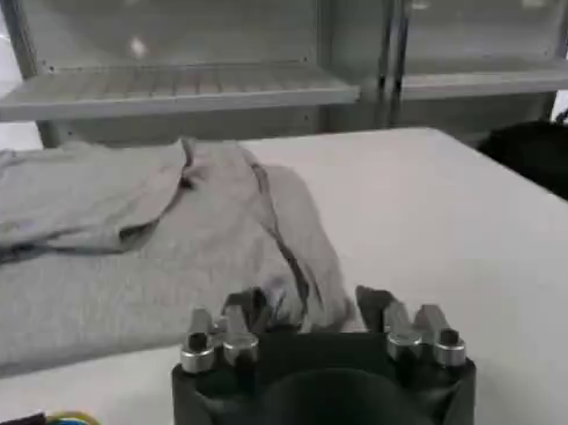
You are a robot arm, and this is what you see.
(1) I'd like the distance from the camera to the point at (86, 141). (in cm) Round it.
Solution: 129
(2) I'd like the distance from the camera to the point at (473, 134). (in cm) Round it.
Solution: 153
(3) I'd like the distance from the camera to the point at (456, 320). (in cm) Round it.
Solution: 21
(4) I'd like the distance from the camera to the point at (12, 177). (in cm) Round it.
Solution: 39
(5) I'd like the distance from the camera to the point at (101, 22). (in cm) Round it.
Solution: 117
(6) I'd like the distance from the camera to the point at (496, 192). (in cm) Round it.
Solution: 35
